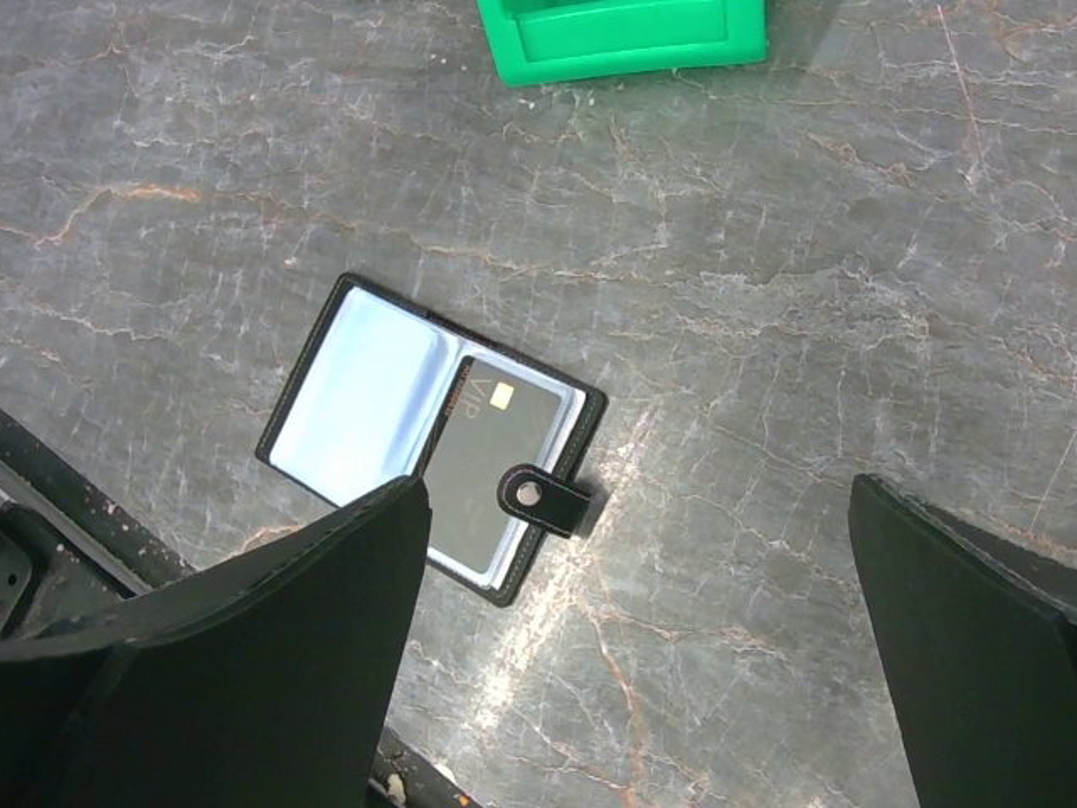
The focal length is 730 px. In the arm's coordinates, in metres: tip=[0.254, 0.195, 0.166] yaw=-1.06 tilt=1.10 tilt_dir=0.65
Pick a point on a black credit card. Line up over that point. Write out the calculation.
Black credit card: pixel (497, 419)
Going straight down, the gripper lands at: (743, 520)
Gap right in the picture ≈ -0.108 m
Gap up in the picture ≈ 0.045 m
Picture right, in the arm's axes = (cos(yaw), sin(yaw)) = (cos(-1.06), sin(-1.06)) = (0.489, -0.872)
Picture up, in the arm's axes = (-sin(yaw), cos(yaw)) = (0.872, 0.489)
Move = gap right × picture right + gap up × picture up = -0.108 × (0.489, -0.872) + 0.045 × (0.872, 0.489) = (-0.014, 0.116) m
Target = tip + move = (0.254, 0.195) + (-0.014, 0.116) = (0.240, 0.311) m
Length of the move = √((-0.014)² + 0.116²) = 0.117 m
Lined up already (within 0.02 m)? 0.117 ≥ 0.02, so no
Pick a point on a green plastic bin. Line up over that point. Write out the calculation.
Green plastic bin: pixel (561, 41)
Going straight down, the gripper lands at: (743, 520)
Gap right in the picture ≈ -0.066 m
Gap up in the picture ≈ 0.203 m
Picture right, in the arm's axes = (cos(yaw), sin(yaw)) = (cos(-1.06), sin(-1.06)) = (0.489, -0.872)
Picture up, in the arm's axes = (-sin(yaw), cos(yaw)) = (0.872, 0.489)
Move = gap right × picture right + gap up × picture up = -0.066 × (0.489, -0.872) + 0.203 × (0.872, 0.489) = (0.145, 0.157) m
Target = tip + move = (0.254, 0.195) + (0.145, 0.157) = (0.399, 0.352) m
Length of the move = √(0.145² + 0.157²) = 0.214 m
Lined up already (within 0.02 m)? 0.214 ≥ 0.02, so no
